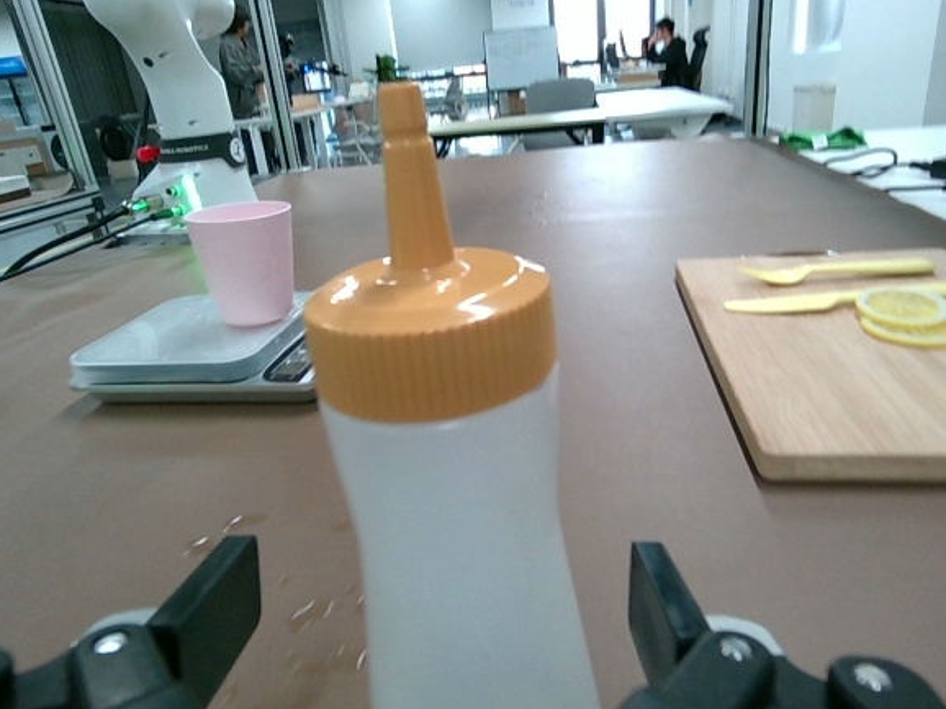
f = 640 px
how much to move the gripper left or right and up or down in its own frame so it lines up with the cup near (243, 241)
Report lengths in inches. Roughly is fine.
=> It's 6 in to the left and 3 in up.
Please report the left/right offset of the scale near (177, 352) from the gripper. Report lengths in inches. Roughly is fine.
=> Maybe 8 in to the left.
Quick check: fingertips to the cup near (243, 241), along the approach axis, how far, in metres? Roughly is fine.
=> 0.29 m.
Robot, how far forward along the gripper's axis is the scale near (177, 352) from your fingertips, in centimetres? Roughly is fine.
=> Roughly 29 cm.
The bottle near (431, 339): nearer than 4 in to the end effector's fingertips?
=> yes
